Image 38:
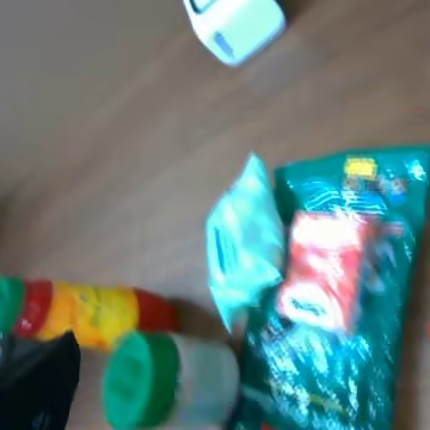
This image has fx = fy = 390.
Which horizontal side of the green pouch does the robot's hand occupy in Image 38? Left.
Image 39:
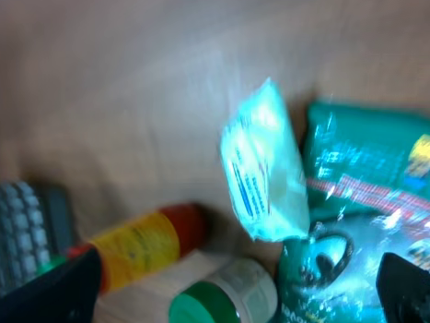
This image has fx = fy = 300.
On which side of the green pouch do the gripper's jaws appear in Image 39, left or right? Left.
